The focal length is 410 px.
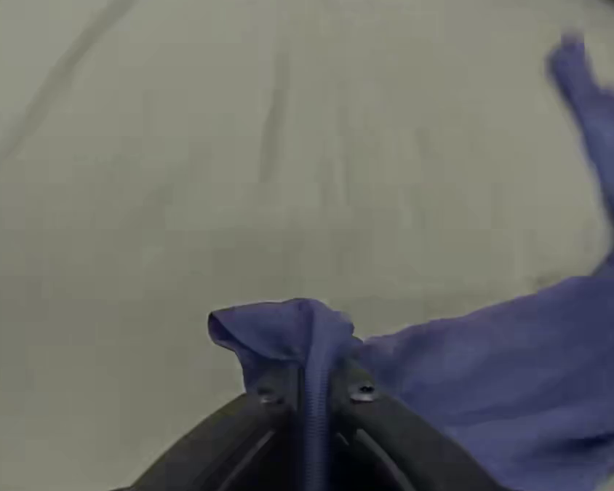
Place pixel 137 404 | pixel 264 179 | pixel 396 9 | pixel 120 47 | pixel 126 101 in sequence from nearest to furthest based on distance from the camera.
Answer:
pixel 137 404 < pixel 264 179 < pixel 126 101 < pixel 120 47 < pixel 396 9

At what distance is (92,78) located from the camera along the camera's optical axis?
1.373ft

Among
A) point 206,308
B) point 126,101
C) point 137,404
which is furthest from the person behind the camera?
point 126,101

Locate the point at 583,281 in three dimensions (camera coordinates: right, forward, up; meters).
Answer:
(0.203, 0.264, -0.033)

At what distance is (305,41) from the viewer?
0.49 metres

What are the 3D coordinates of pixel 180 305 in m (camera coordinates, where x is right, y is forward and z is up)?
(-0.080, 0.258, -0.040)

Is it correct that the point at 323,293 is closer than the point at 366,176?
Yes

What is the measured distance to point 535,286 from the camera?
277 millimetres

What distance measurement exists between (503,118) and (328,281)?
29.1cm

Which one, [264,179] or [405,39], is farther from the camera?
[405,39]

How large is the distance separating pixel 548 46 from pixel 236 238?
61.7 centimetres

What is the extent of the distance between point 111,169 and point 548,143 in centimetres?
43.3

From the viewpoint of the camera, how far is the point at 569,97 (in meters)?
0.45

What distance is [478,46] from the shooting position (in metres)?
0.52

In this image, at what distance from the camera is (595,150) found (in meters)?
0.37

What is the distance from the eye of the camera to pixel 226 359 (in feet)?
0.78

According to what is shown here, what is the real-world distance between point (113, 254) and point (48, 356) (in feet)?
0.28

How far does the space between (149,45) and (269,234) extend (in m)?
0.35

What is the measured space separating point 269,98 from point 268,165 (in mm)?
105

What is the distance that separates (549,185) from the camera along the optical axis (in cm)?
34.6

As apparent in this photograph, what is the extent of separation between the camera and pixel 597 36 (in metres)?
0.63

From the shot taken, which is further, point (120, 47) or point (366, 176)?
point (120, 47)

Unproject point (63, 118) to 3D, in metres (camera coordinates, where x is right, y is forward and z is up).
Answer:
(-0.255, 0.369, 0.124)
